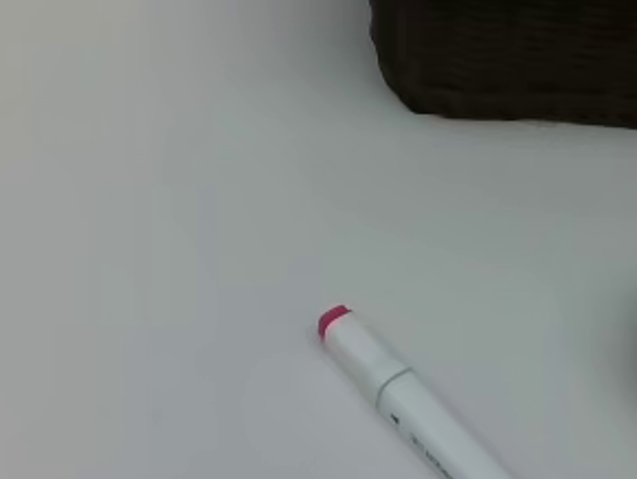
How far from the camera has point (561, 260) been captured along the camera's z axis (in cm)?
52.4

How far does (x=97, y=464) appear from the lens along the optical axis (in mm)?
444

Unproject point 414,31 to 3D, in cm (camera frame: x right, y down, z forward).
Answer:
(3.7, -8.0, 51.5)

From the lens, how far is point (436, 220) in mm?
531

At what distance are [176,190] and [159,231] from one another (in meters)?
0.023

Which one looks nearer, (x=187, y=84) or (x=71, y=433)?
(x=71, y=433)

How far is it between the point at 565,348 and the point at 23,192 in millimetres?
215

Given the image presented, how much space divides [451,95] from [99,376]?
7.46 inches

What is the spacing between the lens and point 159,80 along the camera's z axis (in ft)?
1.865

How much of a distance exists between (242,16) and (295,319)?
170 mm

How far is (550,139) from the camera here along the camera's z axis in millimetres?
568

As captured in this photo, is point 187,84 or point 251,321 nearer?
point 251,321

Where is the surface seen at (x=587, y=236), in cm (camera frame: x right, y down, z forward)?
(10.8, -0.1, 53.3)

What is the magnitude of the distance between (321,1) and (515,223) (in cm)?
15.0

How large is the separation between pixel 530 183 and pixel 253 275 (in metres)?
0.127

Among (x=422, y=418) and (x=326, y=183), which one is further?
(x=326, y=183)

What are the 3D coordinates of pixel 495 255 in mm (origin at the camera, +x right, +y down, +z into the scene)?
(69, 6, 522)

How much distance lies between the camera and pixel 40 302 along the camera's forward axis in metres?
0.486

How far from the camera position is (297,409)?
0.466 metres

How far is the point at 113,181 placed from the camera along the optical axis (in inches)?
20.78

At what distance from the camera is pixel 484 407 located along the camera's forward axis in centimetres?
47.4
